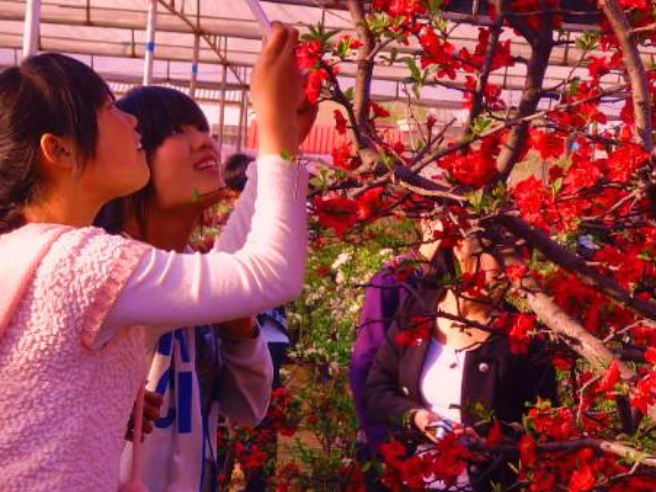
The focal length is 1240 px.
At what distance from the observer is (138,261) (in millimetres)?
1712

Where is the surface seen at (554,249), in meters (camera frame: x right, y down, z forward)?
(0.44, 0.01, 2.37)

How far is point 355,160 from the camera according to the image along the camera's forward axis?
2814 mm

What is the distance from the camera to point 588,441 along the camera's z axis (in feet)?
8.57

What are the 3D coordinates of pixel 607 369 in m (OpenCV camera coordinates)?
(0.56, 0.25, 2.49)

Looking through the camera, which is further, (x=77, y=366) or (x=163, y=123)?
(x=163, y=123)

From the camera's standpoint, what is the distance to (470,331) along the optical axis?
3591 millimetres

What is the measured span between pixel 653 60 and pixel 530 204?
32.8 inches

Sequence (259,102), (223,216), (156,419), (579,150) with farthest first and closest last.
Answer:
(223,216) → (579,150) → (156,419) → (259,102)

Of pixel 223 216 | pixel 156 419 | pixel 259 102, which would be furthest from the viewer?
pixel 223 216

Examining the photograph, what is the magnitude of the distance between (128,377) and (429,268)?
1.52m

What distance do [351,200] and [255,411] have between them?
1.54 feet

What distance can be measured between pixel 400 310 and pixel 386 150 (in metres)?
1.08

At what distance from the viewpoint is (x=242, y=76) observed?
79.1ft

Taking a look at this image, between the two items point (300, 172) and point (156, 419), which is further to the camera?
point (156, 419)

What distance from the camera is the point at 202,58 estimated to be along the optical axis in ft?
67.5

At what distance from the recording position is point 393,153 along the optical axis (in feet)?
7.82

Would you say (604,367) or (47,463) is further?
(604,367)

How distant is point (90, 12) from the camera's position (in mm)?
16434

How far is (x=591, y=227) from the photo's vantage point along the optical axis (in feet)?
9.28

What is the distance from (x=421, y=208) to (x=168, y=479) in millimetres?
802

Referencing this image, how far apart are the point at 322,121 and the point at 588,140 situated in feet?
94.4

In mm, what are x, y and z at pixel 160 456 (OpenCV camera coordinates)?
(-309, 390, 2360)
